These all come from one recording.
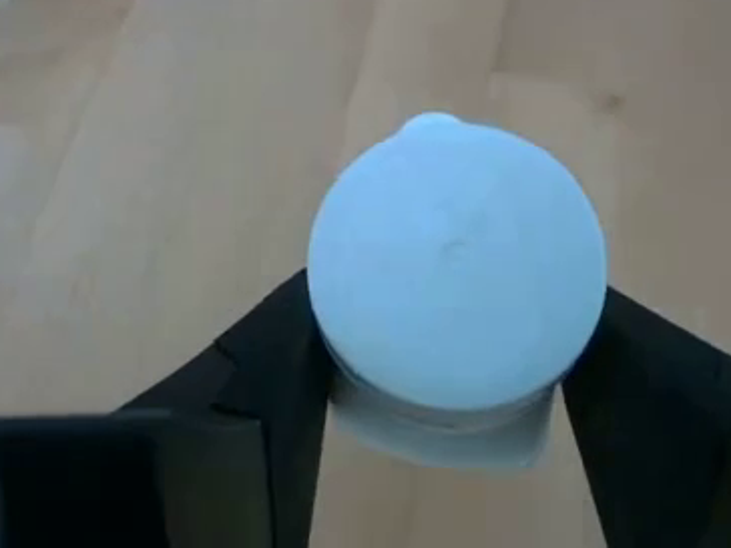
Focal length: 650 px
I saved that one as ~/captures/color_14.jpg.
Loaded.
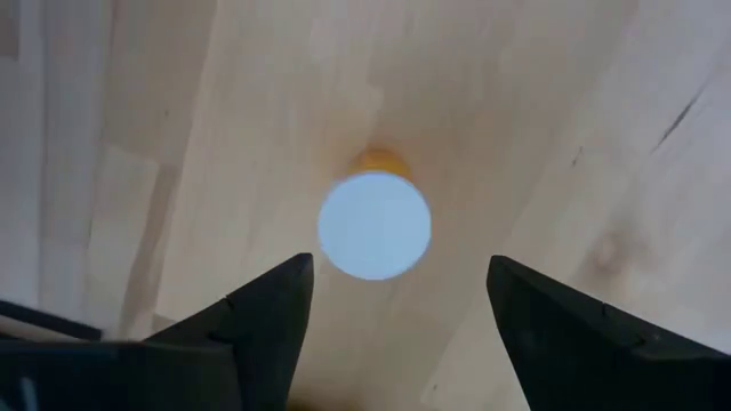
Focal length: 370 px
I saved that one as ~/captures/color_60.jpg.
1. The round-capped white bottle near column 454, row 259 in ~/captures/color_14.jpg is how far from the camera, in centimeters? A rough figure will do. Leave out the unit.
8
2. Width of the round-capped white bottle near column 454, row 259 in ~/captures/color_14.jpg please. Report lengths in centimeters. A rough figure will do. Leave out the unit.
4
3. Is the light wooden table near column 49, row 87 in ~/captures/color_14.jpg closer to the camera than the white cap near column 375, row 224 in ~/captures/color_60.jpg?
No
